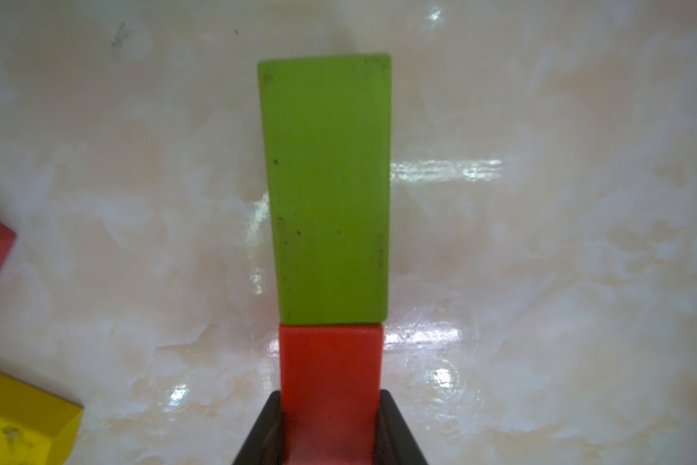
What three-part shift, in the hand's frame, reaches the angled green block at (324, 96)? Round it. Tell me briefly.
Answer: 0cm left, 9cm up and 1cm forward in the gripper frame.
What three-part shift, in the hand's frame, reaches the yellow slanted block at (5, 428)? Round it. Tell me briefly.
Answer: 12cm left, 2cm down and 0cm forward in the gripper frame.
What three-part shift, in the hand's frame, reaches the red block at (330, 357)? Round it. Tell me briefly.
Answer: 0cm right, 3cm up and 1cm back in the gripper frame.
